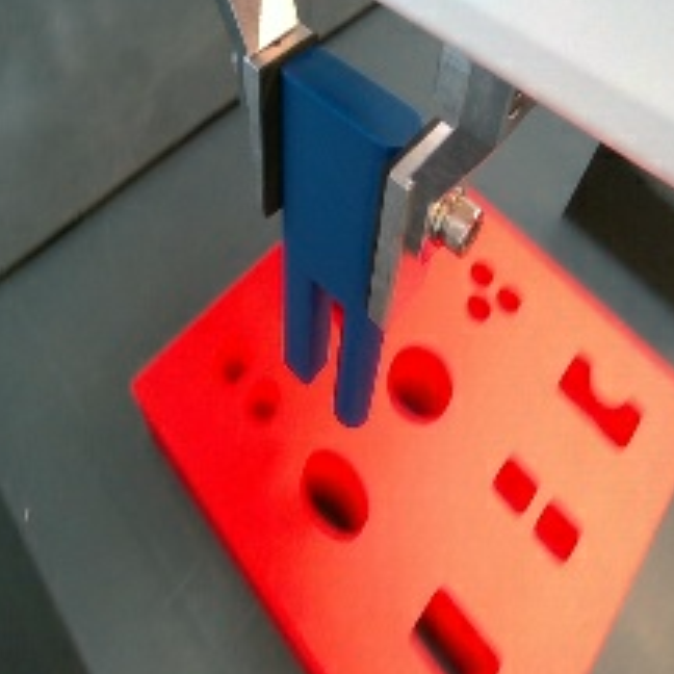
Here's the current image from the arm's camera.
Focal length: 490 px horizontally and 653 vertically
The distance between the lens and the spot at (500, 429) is 0.27 meters.
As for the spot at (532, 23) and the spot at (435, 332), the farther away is the spot at (435, 332).
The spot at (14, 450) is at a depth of 0.29 meters.
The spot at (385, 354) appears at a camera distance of 0.28 meters.
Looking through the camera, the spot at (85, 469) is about 0.29 meters away.
